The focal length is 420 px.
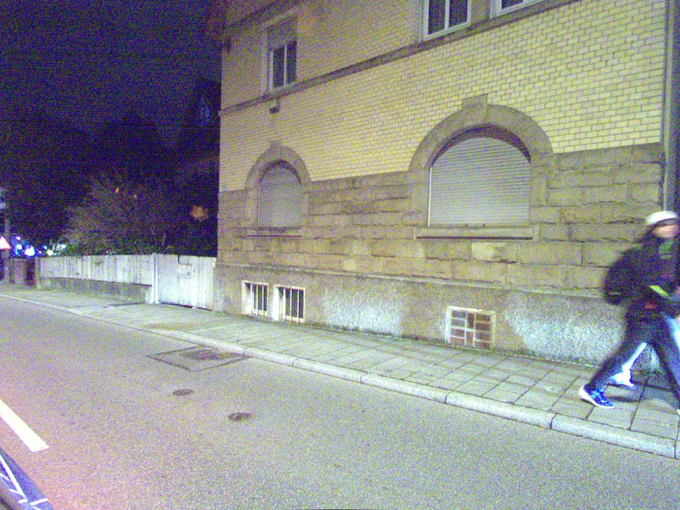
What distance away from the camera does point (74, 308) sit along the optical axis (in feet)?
41.3

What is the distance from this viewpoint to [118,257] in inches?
590

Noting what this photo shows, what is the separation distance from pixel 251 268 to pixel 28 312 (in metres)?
7.96

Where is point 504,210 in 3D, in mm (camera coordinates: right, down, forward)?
(2451, -642, 6299)

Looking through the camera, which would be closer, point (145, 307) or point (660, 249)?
point (660, 249)

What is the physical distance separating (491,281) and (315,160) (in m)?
4.31

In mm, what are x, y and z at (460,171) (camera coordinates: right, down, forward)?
(1935, -1309, 6781)

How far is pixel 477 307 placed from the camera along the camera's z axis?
6280 mm

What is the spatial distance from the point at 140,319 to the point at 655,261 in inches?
396

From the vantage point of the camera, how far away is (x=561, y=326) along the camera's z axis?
554 cm

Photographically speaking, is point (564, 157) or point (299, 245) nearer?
point (564, 157)

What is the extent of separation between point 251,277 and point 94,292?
982 cm

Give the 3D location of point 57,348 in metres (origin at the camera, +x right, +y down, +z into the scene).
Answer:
(-4.86, 1.55, 7.29)

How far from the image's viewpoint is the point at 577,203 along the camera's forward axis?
18.0 feet

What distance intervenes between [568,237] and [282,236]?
565 cm

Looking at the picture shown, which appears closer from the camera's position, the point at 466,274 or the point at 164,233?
the point at 466,274

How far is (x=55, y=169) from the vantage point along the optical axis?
30119 mm

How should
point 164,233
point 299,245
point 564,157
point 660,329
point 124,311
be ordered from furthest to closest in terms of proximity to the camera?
point 164,233 → point 124,311 → point 299,245 → point 564,157 → point 660,329

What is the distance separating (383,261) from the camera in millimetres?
7488

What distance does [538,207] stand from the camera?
5.78 metres

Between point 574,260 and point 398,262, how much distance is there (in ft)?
8.91

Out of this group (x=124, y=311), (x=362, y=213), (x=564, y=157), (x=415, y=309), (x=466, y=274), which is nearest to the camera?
(x=564, y=157)

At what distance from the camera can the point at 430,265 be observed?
6.83m
